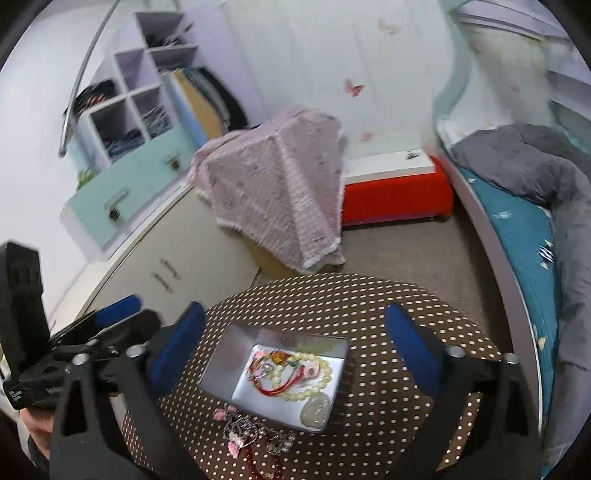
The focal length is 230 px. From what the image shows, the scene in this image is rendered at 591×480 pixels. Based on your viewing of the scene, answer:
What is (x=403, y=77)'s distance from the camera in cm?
100.8

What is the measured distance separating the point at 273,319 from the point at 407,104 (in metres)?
1.464

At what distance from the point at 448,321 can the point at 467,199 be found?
0.975m

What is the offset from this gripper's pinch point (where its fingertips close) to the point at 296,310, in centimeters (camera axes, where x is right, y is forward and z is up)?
(0.2, 18.6, -6.2)

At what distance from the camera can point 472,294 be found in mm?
824

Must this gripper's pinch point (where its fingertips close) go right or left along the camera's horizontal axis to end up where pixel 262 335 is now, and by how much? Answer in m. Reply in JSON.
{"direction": "left", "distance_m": 0.038}

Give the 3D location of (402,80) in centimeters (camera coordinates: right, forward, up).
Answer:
(65.9, 102.3, 98.1)

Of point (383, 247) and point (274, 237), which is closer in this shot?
point (274, 237)

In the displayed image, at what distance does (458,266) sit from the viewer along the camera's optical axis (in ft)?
3.194

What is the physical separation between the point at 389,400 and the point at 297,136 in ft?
3.239

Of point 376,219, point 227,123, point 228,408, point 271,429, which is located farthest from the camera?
point 376,219

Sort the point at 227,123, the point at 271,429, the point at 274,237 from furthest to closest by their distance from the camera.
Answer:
1. the point at 227,123
2. the point at 274,237
3. the point at 271,429

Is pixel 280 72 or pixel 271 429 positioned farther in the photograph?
pixel 280 72

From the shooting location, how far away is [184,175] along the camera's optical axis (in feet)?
3.350

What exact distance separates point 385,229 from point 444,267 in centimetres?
48.3

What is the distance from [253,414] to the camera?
208 millimetres

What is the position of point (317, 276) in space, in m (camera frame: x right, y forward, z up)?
(0.035, 0.353, -0.055)

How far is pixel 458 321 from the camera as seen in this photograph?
20.5cm

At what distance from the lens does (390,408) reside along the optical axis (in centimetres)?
16.9

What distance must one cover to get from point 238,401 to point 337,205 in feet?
3.714

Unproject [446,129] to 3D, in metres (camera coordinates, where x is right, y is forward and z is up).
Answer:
(0.918, 1.027, 0.676)

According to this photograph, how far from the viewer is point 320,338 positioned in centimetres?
20.3

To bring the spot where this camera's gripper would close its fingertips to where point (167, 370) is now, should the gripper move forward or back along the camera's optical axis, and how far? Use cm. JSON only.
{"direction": "back", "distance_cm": 6.5}

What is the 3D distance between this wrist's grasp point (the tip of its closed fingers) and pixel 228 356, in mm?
168

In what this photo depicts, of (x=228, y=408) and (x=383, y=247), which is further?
(x=383, y=247)

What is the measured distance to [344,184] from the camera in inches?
51.25

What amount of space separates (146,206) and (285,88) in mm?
1116
